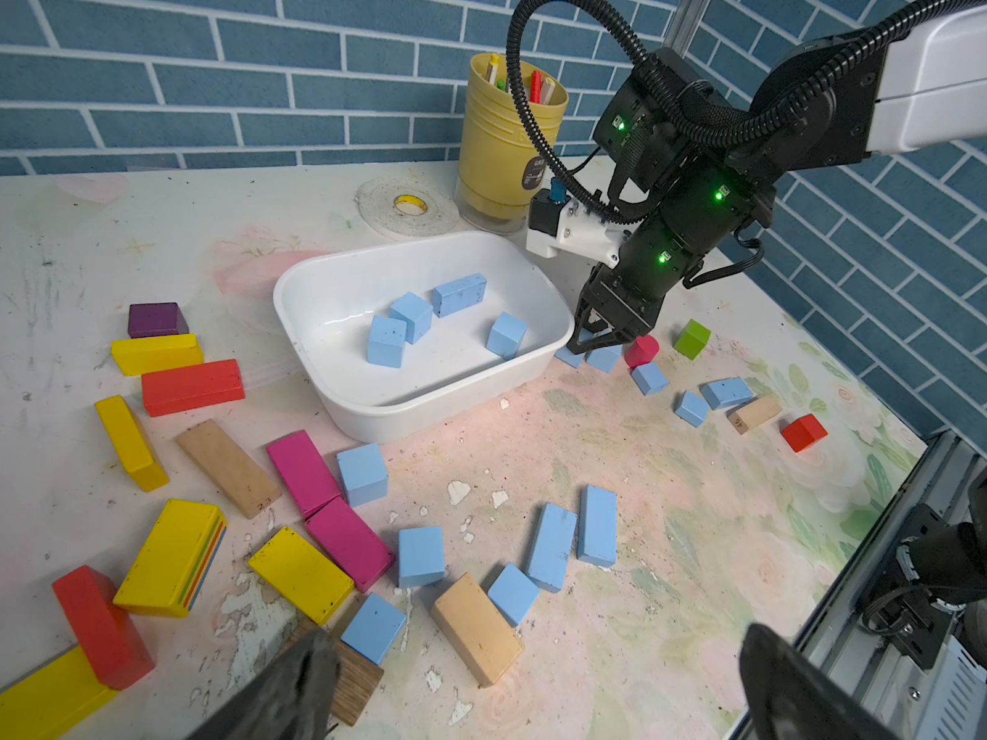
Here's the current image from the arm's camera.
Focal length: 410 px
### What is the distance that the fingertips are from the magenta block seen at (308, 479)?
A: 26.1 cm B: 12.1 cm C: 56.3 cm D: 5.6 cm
A: 26.1 cm

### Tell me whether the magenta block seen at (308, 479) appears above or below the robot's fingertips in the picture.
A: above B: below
A: above

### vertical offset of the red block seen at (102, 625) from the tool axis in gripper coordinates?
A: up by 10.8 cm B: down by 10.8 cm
B: down by 10.8 cm

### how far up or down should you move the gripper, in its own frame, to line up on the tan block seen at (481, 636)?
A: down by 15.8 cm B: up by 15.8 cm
A: down by 15.8 cm

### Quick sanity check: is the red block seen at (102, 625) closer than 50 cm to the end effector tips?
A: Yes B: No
A: Yes

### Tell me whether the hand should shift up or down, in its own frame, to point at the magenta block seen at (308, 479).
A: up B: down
B: down

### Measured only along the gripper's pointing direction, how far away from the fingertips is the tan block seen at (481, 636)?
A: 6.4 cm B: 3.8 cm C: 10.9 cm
C: 10.9 cm

